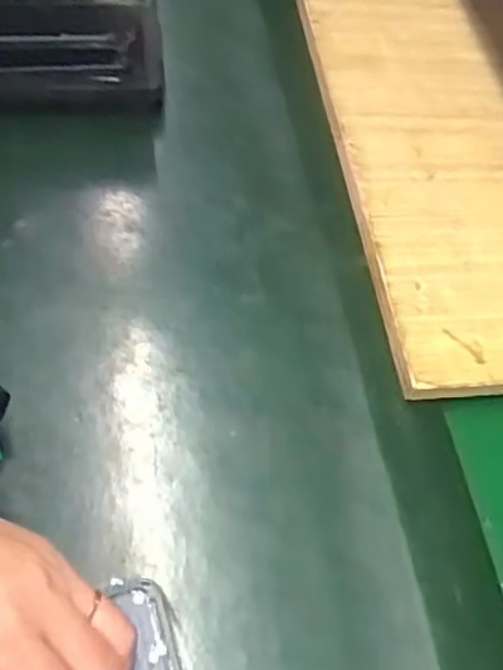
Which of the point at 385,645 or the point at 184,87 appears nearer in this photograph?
the point at 385,645

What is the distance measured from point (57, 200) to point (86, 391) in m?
0.139

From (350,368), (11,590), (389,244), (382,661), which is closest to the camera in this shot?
(11,590)

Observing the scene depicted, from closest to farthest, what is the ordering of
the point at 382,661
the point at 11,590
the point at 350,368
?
the point at 11,590 → the point at 382,661 → the point at 350,368

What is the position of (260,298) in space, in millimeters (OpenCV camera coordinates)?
(6, -21, 428)

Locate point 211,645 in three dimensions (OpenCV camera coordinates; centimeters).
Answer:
(-1.7, 13.8, 33.6)

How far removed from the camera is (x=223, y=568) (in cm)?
35.0

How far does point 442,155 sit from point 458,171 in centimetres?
1.6

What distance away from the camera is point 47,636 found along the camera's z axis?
0.863 feet

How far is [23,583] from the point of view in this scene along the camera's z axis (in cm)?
26.8

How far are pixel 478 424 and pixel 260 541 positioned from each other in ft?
0.458

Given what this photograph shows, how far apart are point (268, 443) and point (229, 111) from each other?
25.7 centimetres

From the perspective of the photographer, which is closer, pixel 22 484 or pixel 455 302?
pixel 22 484

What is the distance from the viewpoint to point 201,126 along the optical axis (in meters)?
0.511

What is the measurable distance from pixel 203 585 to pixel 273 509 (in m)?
0.047

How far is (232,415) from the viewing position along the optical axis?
38.6 centimetres

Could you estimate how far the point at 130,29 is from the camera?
44.8 centimetres

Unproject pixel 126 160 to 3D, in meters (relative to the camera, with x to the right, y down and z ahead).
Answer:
(-0.082, -0.115, 0.488)

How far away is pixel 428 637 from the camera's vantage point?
337 mm

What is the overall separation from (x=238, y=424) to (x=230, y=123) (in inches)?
9.15

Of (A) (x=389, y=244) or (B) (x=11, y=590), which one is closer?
(B) (x=11, y=590)

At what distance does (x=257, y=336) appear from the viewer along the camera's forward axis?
0.412 metres

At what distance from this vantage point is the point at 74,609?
27.7cm
